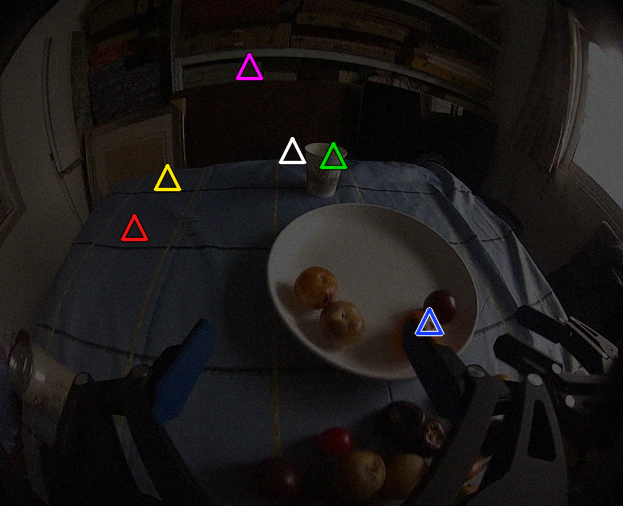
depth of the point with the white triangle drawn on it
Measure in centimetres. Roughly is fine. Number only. 115
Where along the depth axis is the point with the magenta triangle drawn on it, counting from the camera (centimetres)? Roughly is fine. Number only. 87
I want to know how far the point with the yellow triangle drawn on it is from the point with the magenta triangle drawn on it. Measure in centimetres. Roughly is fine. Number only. 86
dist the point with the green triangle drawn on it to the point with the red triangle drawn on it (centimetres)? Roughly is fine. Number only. 37
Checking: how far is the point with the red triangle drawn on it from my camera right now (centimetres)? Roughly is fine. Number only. 33
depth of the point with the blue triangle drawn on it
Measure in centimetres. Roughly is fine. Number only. 20
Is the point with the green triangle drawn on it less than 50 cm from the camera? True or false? true
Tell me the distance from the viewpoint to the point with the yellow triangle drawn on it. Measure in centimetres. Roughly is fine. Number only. 45
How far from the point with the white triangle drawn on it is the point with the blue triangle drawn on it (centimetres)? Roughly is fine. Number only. 114
